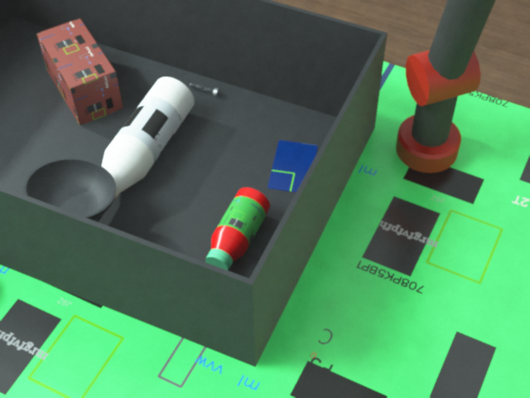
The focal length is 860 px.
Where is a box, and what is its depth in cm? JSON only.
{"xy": [80, 71], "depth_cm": 115.2}
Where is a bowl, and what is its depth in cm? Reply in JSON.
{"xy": [73, 186], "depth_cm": 105.7}
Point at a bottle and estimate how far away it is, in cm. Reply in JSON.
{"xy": [147, 133], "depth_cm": 110.4}
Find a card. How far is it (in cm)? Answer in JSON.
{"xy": [291, 165], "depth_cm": 114.0}
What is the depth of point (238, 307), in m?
0.872
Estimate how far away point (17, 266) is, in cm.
103.2
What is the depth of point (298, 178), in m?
1.126
